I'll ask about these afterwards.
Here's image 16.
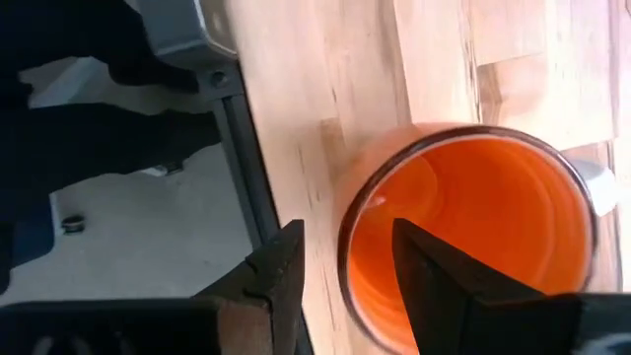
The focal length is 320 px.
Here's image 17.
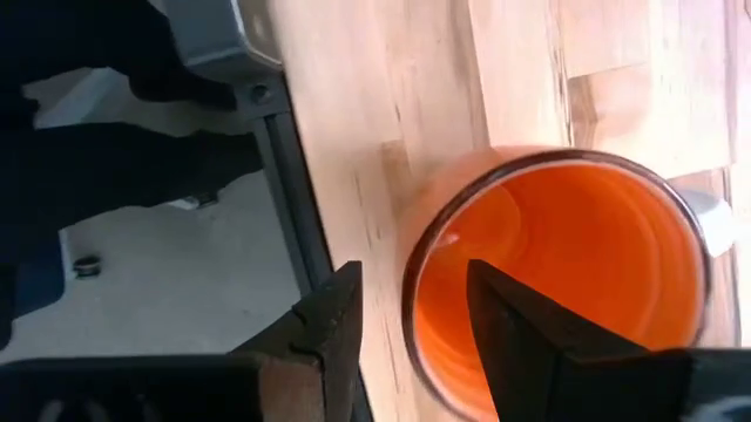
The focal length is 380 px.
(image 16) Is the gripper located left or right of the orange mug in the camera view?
left
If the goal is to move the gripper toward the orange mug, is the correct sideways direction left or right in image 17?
right
